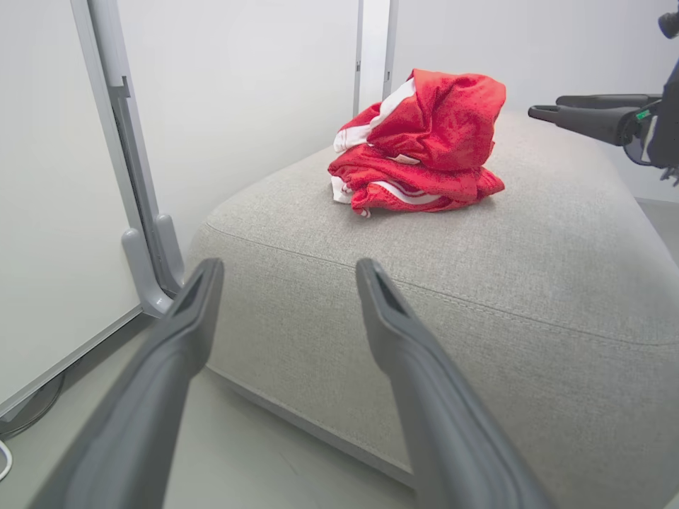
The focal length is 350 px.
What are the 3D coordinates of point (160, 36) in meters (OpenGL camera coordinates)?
(-0.320, 0.394, -0.566)

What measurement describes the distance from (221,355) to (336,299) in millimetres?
223

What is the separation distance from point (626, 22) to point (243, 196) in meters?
1.124

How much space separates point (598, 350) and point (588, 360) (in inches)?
0.41

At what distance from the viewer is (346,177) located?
0.391 meters

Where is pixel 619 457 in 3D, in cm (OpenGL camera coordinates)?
(21.3, -15.5, -27.8)

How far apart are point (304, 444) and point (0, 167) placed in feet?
1.936

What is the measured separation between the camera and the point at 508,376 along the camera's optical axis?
293mm

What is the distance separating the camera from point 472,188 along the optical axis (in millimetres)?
372

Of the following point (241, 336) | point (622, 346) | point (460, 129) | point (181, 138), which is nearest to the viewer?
point (622, 346)

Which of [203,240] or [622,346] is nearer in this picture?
[622,346]

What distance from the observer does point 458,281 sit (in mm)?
318

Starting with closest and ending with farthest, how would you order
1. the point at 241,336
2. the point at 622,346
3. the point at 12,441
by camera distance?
the point at 622,346 < the point at 241,336 < the point at 12,441

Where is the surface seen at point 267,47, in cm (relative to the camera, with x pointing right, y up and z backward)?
(-18.2, 53.3, -84.4)

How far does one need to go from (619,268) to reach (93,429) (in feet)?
1.277

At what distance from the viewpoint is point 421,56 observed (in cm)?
119.6

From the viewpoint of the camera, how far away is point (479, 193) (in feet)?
1.282

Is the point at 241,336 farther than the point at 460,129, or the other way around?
the point at 241,336

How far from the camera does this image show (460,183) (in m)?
0.373

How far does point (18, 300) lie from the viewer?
0.453m

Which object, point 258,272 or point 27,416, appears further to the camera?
point 27,416

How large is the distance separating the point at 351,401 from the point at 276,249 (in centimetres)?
18.5

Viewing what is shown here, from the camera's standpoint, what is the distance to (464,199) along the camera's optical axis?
1.249 ft
